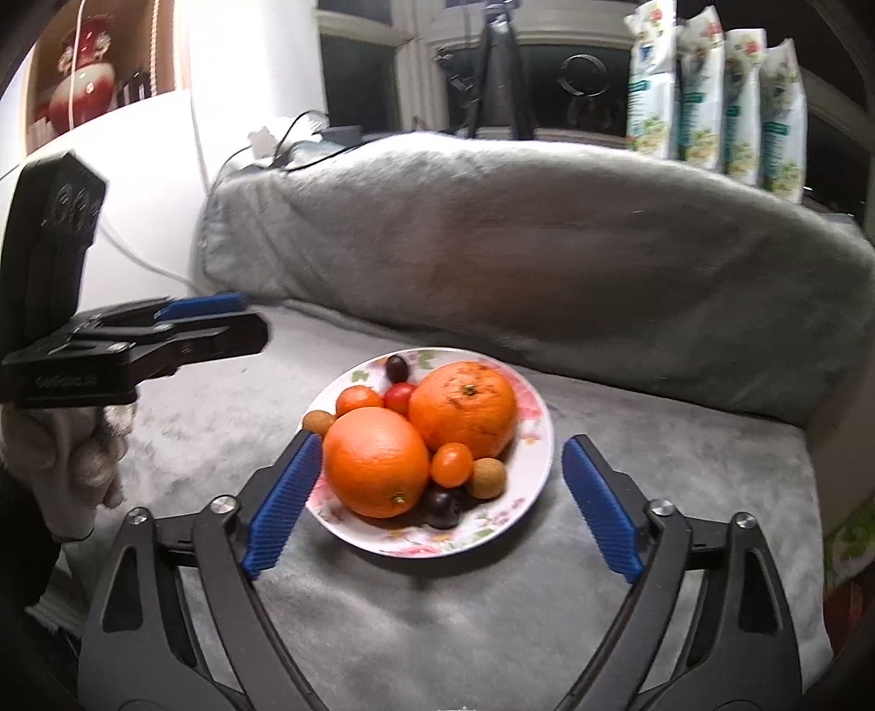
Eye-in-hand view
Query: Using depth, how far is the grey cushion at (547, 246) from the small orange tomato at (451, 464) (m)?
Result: Approximately 0.165 meters.
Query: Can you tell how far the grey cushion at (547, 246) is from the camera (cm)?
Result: Depth: 23.2 centimeters.
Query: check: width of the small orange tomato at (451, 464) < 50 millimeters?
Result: yes
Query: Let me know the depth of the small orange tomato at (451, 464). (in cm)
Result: About 17.7 centimeters.
